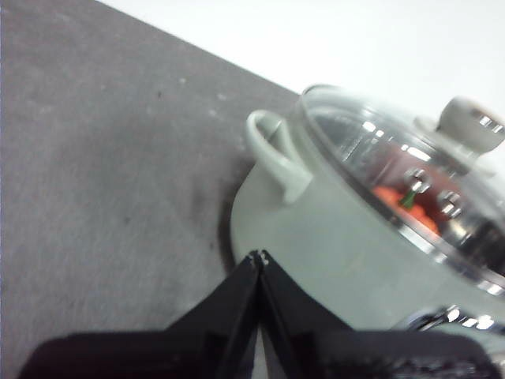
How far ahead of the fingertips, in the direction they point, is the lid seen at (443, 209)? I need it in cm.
19.7
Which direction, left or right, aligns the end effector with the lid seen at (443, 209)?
right
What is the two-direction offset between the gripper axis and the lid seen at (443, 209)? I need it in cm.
right by 17.4, then down by 6.5
